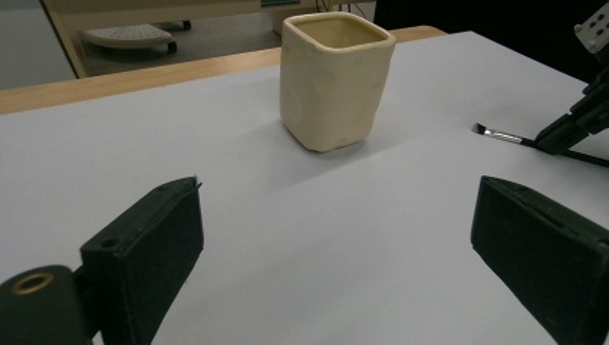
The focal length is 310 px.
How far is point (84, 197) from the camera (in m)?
0.251
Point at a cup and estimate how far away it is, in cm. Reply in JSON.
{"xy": [336, 76], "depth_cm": 24.9}
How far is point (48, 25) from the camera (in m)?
1.060
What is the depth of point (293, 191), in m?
0.274
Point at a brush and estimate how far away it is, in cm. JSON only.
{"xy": [503, 134], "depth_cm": 36.5}
